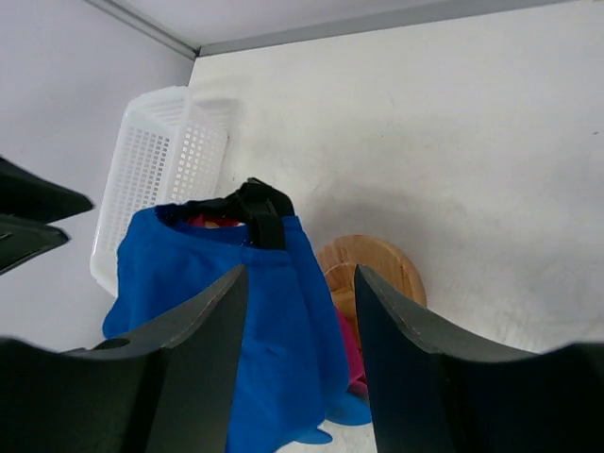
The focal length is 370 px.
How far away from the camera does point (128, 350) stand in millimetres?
65

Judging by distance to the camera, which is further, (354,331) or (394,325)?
(354,331)

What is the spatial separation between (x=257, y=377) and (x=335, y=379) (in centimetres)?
5.3

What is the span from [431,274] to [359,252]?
76 millimetres

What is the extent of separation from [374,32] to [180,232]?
1.259ft

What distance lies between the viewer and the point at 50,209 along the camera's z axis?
0.31 meters

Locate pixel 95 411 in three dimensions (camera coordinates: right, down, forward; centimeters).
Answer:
(-2.8, 2.4, 4.9)

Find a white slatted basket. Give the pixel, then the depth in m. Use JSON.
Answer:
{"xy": [156, 160], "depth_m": 0.754}

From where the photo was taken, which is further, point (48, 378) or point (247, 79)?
point (247, 79)

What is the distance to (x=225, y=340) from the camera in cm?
10.8

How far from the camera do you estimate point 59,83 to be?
67.5 cm

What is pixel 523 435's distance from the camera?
0.04 meters

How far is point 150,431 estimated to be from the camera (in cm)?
6.4

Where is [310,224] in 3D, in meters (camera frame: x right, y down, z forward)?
(0.009, -0.009, 0.479)

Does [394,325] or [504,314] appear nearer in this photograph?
[394,325]

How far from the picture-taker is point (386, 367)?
9.3cm

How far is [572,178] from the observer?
295 mm

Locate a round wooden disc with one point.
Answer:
(377, 269)

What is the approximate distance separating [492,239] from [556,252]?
0.05 m
